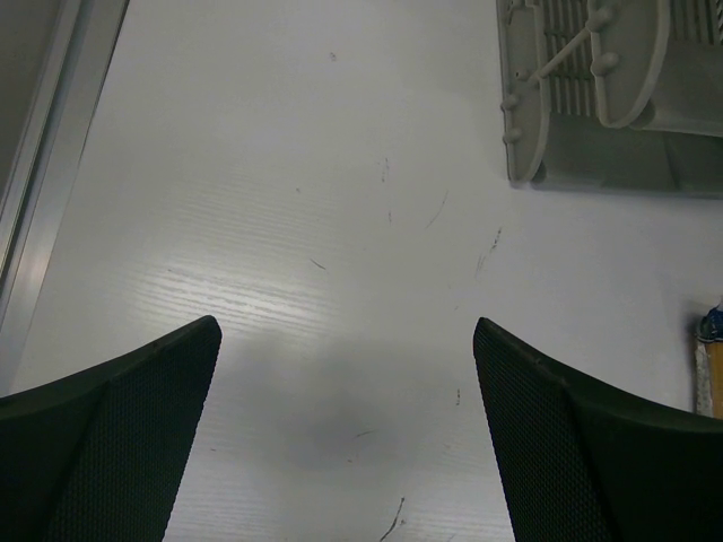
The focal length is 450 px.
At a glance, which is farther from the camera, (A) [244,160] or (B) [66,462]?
(A) [244,160]

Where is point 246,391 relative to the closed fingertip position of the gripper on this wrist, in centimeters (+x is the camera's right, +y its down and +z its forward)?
(-7.4, 6.4, 15.8)

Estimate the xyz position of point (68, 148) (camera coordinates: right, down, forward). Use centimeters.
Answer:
(-21.1, -9.1, 31.6)

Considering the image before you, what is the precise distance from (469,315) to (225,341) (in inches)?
7.29

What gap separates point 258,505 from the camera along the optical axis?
0.299 metres

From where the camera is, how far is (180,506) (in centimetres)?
28.8

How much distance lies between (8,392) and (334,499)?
8.85 inches

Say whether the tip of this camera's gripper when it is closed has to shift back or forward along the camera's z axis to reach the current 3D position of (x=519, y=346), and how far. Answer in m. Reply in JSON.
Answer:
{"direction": "back", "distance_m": 0.036}

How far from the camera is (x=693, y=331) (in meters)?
0.393

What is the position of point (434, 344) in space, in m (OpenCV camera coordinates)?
(0.056, 0.053, 0.341)

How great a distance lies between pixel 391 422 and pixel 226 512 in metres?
0.127

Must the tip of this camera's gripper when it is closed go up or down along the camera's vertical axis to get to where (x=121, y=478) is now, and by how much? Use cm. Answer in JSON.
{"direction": "down", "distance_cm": 2.5}

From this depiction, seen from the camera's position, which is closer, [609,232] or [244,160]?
[244,160]

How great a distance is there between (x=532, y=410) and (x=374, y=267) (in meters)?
0.250

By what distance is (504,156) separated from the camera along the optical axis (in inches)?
14.86

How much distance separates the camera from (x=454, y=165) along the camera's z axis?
1.202 feet

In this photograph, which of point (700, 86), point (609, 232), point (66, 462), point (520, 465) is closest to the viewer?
point (66, 462)

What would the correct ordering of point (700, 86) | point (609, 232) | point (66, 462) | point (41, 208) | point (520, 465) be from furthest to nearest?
point (609, 232) → point (41, 208) → point (700, 86) → point (520, 465) → point (66, 462)

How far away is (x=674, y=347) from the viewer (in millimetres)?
386

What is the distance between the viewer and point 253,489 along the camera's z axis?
299mm

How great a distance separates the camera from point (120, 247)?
0.996 feet

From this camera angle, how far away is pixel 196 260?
1.027 ft

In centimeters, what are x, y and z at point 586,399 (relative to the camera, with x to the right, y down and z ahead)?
(4.1, 2.3, 8.0)

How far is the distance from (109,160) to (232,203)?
0.089 metres

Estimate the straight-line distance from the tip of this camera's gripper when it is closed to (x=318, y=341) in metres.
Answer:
0.178

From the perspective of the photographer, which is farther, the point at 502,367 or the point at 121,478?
the point at 502,367

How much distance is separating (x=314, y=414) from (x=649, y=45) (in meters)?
0.305
